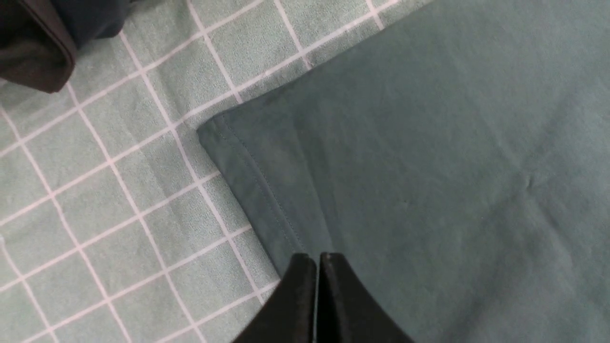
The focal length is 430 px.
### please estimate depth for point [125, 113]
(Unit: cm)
28.0

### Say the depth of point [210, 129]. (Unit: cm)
27.3

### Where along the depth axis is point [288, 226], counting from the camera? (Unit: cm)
27.1

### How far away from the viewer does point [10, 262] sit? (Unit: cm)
29.6

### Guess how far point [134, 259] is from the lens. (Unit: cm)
28.7

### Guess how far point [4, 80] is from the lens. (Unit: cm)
28.6

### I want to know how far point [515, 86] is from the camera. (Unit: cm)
25.1

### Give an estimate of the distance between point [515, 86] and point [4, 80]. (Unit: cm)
32.5

